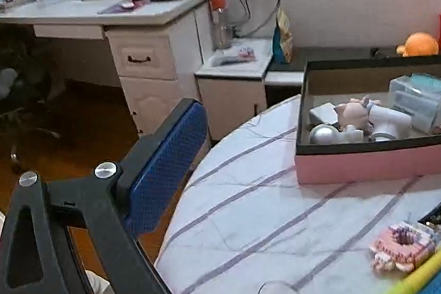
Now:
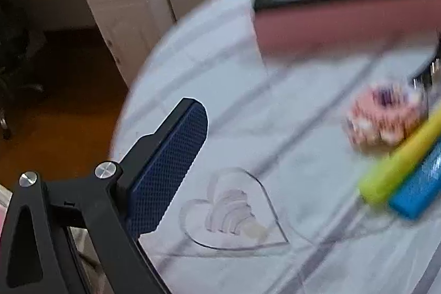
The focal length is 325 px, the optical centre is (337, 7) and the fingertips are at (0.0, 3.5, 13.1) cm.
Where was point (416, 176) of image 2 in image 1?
out of view
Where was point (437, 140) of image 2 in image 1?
[439, 270]
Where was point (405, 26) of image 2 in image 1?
[424, 170]
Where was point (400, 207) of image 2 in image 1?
out of view
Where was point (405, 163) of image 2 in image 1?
[413, 286]
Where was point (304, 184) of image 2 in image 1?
out of view
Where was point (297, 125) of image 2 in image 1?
[330, 252]
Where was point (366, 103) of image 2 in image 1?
[387, 241]
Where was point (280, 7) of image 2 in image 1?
[318, 149]
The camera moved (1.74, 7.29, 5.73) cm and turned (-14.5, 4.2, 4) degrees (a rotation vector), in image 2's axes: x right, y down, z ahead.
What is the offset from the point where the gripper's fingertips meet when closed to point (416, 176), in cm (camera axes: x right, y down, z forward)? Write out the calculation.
Match in image 1: out of view, so can't triangulate
Depth ≈ 17.6 cm
Right of the camera ≈ 4.8 cm
Down from the camera ≈ 10.4 cm
Offset = (right, down, depth) − fingertips = (4.8, 10.4, 17.6) − (0.0, 3.5, 13.1) = (4.8, 6.9, 4.5) cm
Would closing now pinch that exact spot? no
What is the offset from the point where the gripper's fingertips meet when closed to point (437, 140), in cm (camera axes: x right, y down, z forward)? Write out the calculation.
Match in image 1: (439, 270)
Lens distortion: too large to triangulate
Depth ≈ 19.7 cm
Right of the camera ≈ 6.7 cm
Down from the camera ≈ 9.0 cm
Offset = (right, down, depth) − fingertips = (6.7, 9.0, 19.7) − (0.0, 3.5, 13.1) = (6.7, 5.5, 6.6) cm
Would closing now pinch that exact spot? no
